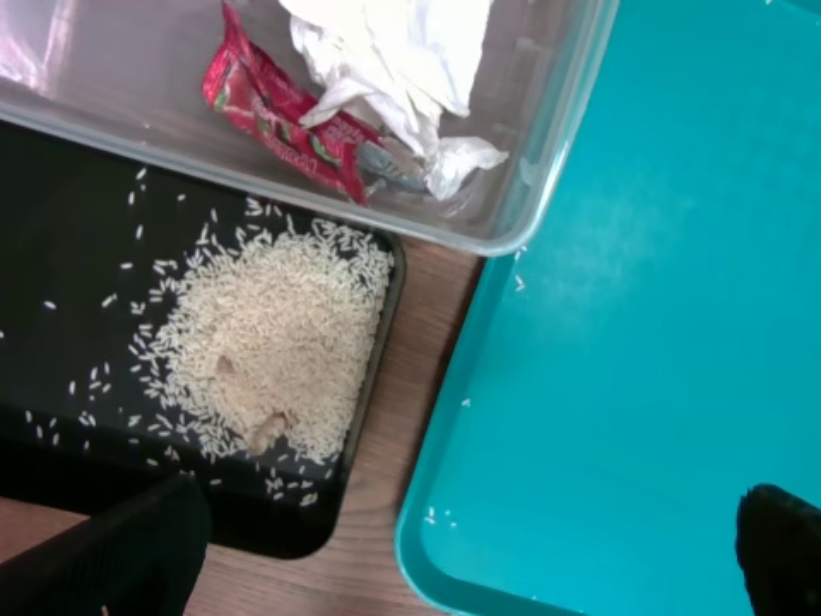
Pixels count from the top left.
<question>The red wrapper near 277,118, left or right of the fingertips, and how much?</question>
<answer>The off-center distance of the red wrapper near 277,118 from the gripper centerline is 8.7 centimetres left.</answer>
<question>The black tray near 29,240, left or right of the fingertips, and how much?</question>
<answer>The off-center distance of the black tray near 29,240 from the gripper centerline is 24.3 centimetres left.</answer>
<question>The white napkin near 389,50, left or right of the fingertips, and how much?</question>
<answer>The off-center distance of the white napkin near 389,50 from the gripper centerline is 4.1 centimetres left.</answer>
<question>Compute the up-down displacement of the white napkin near 389,50 from the gripper's pointing axis in the gripper's own frame.</question>
<answer>To bring the jaws onto the white napkin near 389,50 vertically in the wrist view, the gripper should travel 6.7 centimetres up.</answer>
<question>Measured only along the gripper's pointing direction, how far away from the fingertips is the red wrapper near 277,118?</question>
<answer>To be level with the red wrapper near 277,118, the gripper must still advance 18.2 centimetres.</answer>
<question>In the wrist camera, up or down from the end effector centerline, how far is the red wrapper near 277,118?</question>
<answer>According to the wrist camera, the red wrapper near 277,118 sits relative to the claw's center line at 4.1 centimetres up.</answer>
